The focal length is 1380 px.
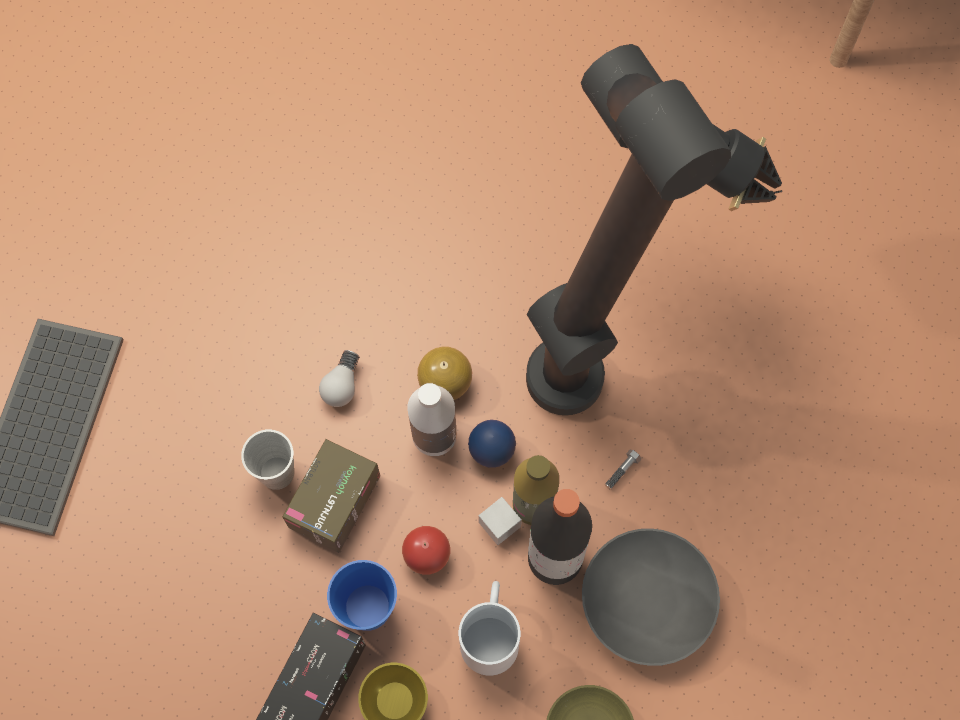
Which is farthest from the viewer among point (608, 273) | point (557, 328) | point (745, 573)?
point (745, 573)

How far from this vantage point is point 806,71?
2.164 metres

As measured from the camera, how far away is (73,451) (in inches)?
76.15

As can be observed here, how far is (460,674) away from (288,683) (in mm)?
231

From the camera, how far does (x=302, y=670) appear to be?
1.770m

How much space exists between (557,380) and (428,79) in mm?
569

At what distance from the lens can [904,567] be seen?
1.885 metres

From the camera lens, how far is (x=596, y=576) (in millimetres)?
1861

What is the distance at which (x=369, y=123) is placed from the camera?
213.7cm

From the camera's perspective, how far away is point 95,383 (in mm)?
1970

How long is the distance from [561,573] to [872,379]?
1.807 ft

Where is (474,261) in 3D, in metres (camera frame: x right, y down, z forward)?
(-0.008, -0.147, 2.052)

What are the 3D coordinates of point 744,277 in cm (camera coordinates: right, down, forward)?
(39.2, -12.2, 204.0)

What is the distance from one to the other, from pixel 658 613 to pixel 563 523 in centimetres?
29.3

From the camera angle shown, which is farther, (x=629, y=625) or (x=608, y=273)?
(x=629, y=625)

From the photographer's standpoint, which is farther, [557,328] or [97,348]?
[97,348]

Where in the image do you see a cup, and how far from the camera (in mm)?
(269, 458), 1939 mm

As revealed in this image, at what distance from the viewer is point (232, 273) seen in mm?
2048

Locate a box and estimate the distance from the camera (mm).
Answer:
[332, 495], 1861 mm
